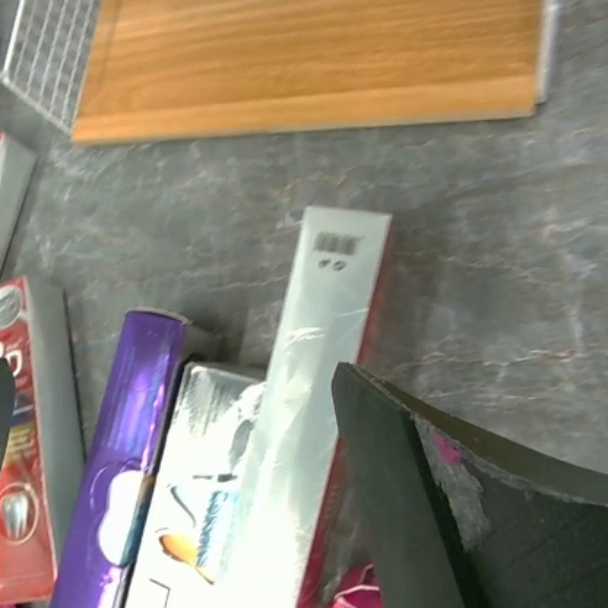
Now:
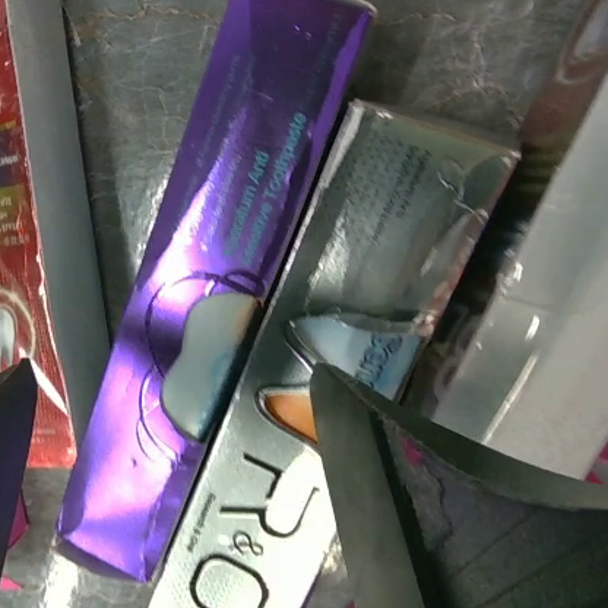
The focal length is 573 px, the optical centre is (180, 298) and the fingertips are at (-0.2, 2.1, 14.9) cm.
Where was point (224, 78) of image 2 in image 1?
[122, 358]
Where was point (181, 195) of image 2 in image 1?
[105, 420]
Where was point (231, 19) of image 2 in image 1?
[125, 330]
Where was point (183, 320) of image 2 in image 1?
[107, 489]
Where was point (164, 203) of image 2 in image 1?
[98, 426]
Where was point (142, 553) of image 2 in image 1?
out of view
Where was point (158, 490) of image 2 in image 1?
[99, 605]
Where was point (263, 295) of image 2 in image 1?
[149, 471]
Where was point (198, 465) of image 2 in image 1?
[123, 587]
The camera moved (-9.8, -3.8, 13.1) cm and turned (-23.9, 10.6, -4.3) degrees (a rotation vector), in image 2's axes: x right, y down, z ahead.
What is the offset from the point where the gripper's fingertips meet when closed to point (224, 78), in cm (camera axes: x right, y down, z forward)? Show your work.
In image 1: (122, 358)
Lens distortion: small
Corrected for the turn = (122, 358) rotated by (23.9, -10.6, 4.3) degrees = (9, 100)
Shift in x = 9 - 224 = -215 px
Pixels from centre = 9 - 180 = -171 px
Depth = (focal length · move right - pixels from centre · move ahead) / shift = (573 · (-9.8) - (-171) · 13.1) / (-215) = (-5615.4 - (-2240.1)) / (-215) = -3375.3 / (-215) = 15.7 cm
Right of the camera = (x - centre x) · depth / focal length = (224 - 180) · 15.7 / 573 = 1.2 cm
Down from the camera = (y - centre y) · depth / focal length = (78 - 298) · 15.7 / 573 = -6.0 cm
Offset = (right, down, depth) - fingertips = (1.2, -6.0, 15.7) - (-0.2, 2.1, 14.9) = (1.4, -8.1, 0.8) cm
Between the fingers? no
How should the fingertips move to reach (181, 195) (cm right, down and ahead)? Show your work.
In image 1: (105, 420)
Lens distortion: small
Corrected for the turn = (105, 420) rotated by (23.9, -10.6, 4.3) degrees = (-9, 166)
Shift in x = -9 - 181 = -190 px
Pixels from centre = -9 - 180 = -189 px
Depth = (focal length · move right - pixels from centre · move ahead) / shift = (573 · (-9.8) - (-189) · 13.1) / (-190) = (-5615.4 - (-2475.9)) / (-190) = -3139.5 / (-190) = 16.5 cm
Right of the camera = (x - centre x) · depth / focal length = (181 - 180) · 16.5 / 573 = 0.0 cm
Down from the camera = (y - centre y) · depth / focal length = (195 - 298) · 16.5 / 573 = -3.0 cm
Offset = (right, down, depth) - fingertips = (0.0, -3.0, 16.5) - (-0.2, 2.1, 14.9) = (0.2, -5.1, 1.6) cm
Between the fingers? no
